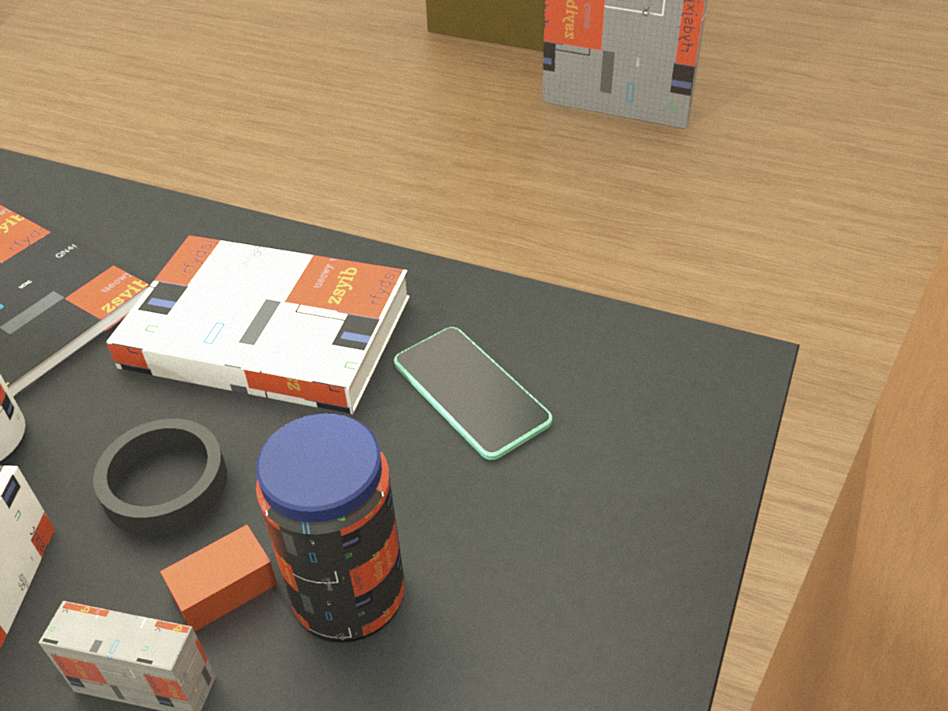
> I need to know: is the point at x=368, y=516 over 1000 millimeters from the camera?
No.
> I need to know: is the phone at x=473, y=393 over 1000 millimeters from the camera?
No.
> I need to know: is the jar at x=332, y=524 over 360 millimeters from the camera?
Yes.
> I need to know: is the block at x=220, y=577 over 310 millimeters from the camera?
Yes.
